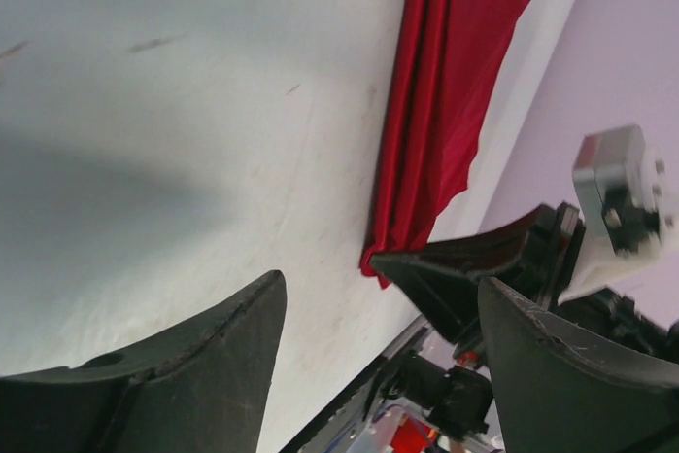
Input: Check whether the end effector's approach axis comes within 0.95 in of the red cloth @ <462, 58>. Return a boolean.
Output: False
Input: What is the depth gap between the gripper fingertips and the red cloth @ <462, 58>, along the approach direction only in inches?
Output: About 7.7 in
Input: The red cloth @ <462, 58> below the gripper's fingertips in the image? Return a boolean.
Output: False
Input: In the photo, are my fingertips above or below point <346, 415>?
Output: Above
